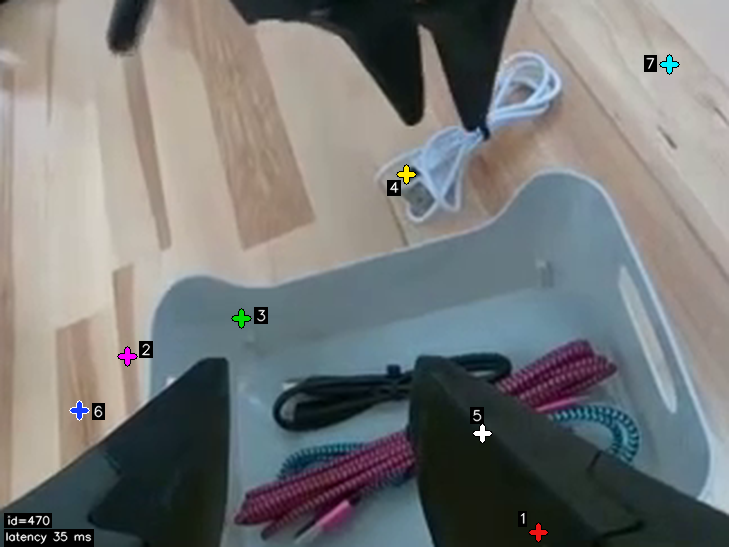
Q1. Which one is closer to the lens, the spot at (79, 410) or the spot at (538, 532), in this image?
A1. Going with the spot at (538, 532).

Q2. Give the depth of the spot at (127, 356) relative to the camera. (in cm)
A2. Close to 41.7 cm.

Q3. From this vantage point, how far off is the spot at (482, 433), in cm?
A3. Roughly 8.2 cm from the viewpoint.

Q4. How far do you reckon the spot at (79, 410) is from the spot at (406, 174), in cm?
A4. About 23.3 cm apart.

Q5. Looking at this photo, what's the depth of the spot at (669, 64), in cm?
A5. 41.6 cm, roughly.

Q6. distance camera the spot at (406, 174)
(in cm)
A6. Around 42.4 cm.

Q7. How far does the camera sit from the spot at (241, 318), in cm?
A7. I'd say 35.9 cm.

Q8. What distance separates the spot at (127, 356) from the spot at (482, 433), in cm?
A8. Roughly 37.0 cm in a straight line.

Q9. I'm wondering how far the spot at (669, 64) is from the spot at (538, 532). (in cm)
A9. Roughly 39.9 cm.

